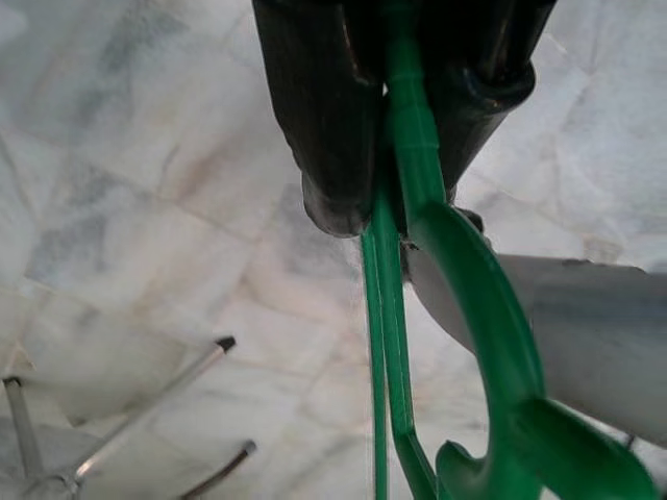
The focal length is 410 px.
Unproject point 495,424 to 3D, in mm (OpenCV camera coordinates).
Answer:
(25, 26, 64)

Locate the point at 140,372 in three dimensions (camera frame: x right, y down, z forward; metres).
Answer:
(-0.403, 0.247, 0.865)

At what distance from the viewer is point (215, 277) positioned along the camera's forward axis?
0.802m

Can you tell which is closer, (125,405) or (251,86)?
(251,86)

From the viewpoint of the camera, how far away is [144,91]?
2.197 ft

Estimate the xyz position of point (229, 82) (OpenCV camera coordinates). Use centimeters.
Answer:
(-16.9, -28.1, 68.0)

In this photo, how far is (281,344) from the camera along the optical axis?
34.33 inches

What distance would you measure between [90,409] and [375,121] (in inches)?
40.85

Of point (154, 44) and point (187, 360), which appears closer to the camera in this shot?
point (154, 44)

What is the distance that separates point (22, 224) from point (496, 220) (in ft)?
2.888

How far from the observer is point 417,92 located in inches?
2.41

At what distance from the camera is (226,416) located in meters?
0.923

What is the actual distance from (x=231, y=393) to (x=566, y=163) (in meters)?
0.838

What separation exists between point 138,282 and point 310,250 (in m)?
0.333

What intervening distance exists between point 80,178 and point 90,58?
0.192 metres

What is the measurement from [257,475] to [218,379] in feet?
0.987

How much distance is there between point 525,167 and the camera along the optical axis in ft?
2.647

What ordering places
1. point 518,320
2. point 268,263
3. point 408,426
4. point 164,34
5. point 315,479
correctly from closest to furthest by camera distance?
point 518,320 → point 408,426 → point 164,34 → point 268,263 → point 315,479

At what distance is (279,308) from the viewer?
2.756ft

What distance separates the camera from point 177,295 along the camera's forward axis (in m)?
0.808

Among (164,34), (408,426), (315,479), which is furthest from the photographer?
(315,479)

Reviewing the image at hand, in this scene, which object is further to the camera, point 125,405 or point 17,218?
point 125,405

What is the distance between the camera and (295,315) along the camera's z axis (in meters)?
0.849
